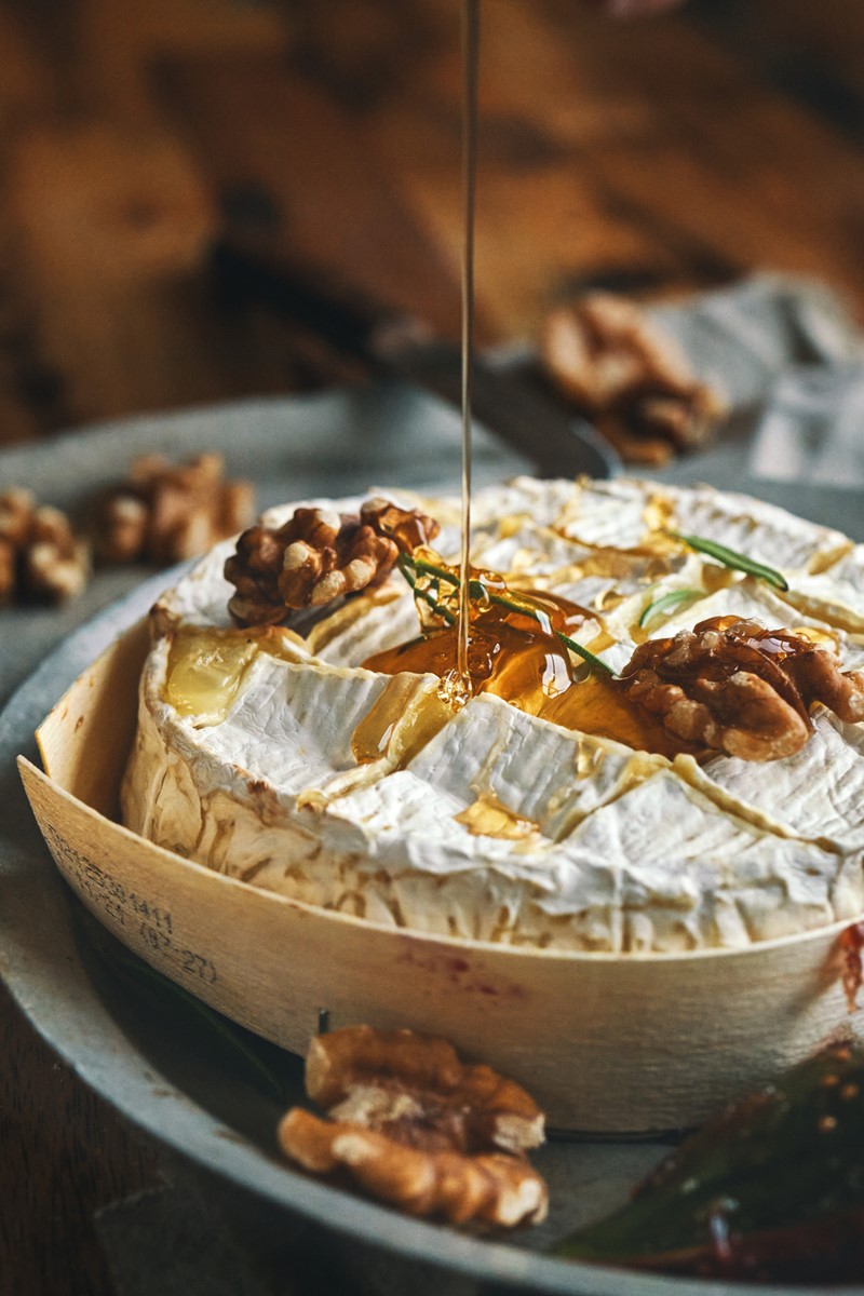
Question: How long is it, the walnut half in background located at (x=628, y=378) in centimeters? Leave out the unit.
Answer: 4.1

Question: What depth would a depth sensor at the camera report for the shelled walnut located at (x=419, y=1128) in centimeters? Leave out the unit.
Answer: 26.2

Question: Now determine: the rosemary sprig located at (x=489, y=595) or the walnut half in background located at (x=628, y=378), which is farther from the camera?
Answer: walnut half in background

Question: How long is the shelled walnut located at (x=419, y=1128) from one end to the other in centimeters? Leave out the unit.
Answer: 3.1

